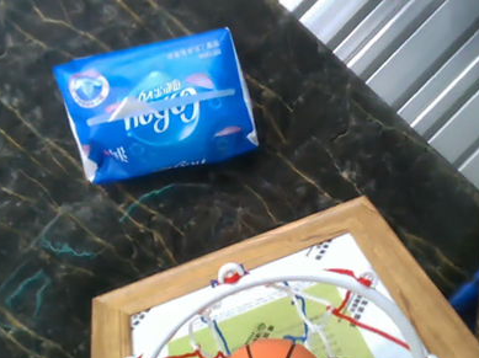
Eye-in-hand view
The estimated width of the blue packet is 9.6 cm.
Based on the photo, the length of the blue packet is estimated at 13.8 cm.
